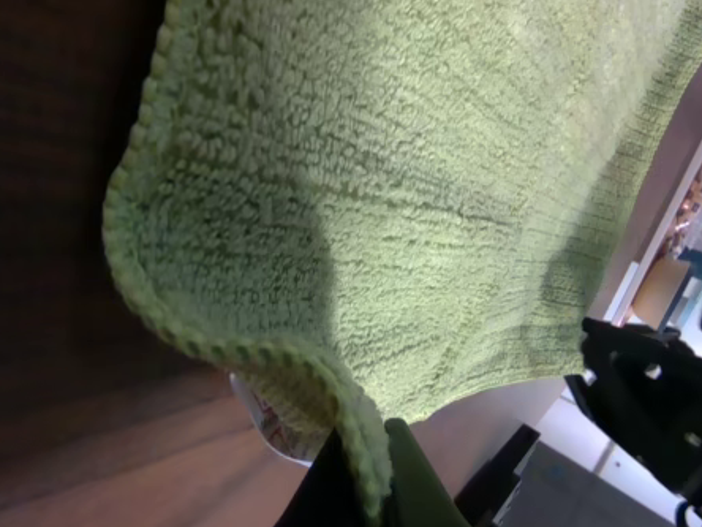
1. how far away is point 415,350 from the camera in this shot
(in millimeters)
roughly 163 mm
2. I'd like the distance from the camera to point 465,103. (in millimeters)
roughly 124 mm
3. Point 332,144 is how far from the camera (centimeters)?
roughly 9.2 cm
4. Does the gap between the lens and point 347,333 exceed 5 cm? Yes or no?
yes
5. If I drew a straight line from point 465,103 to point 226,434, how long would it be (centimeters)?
roughly 9.3 cm
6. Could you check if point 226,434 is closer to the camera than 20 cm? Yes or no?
yes
